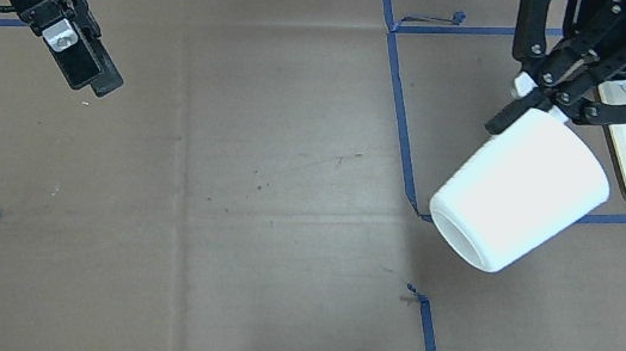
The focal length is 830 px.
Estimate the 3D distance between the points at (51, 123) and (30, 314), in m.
0.208
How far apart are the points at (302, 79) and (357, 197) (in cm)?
15.3
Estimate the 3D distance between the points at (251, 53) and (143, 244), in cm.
25.4
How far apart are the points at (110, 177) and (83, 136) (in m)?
0.059
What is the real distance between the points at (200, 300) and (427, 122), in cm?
32.1
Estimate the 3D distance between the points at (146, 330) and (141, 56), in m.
0.309
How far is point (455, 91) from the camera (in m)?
0.944
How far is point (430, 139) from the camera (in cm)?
91.3
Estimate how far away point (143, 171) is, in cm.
87.7
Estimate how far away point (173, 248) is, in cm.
83.7
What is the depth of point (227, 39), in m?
0.960
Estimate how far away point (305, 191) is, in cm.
87.3
